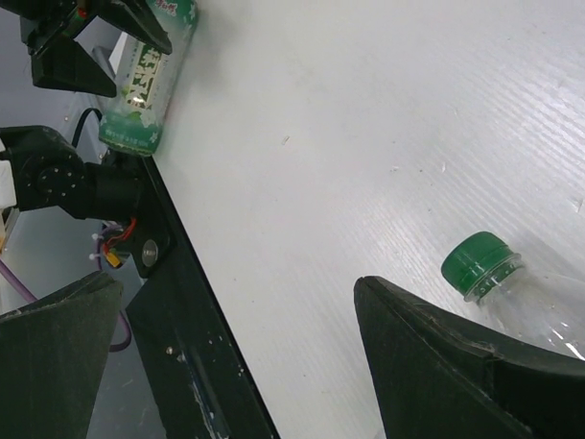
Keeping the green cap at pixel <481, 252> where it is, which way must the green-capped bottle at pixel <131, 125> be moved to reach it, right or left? right
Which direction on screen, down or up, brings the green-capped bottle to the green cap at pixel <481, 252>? down
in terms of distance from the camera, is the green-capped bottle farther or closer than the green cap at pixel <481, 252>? farther
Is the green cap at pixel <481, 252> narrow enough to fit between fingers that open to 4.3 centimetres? yes
